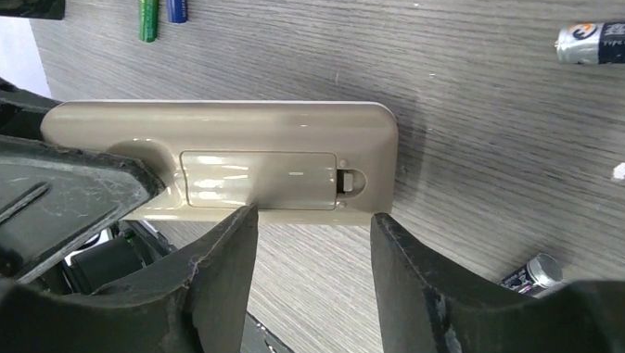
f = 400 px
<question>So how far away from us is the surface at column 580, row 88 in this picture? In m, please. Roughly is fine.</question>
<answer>0.11</answer>
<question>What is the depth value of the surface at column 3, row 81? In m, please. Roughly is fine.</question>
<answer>0.18</answer>
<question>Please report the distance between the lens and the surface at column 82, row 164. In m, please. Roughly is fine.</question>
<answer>0.14</answer>
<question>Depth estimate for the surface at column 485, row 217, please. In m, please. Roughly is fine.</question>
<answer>0.14</answer>
